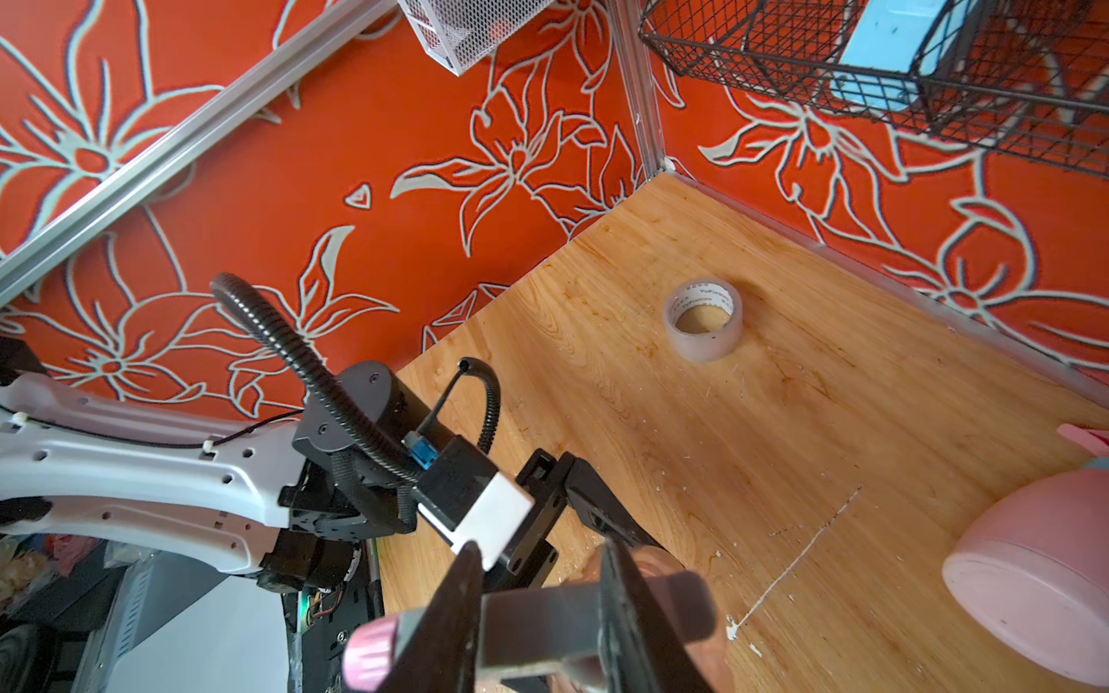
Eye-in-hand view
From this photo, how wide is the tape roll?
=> approx. 95 mm
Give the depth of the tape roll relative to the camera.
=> approx. 477 mm
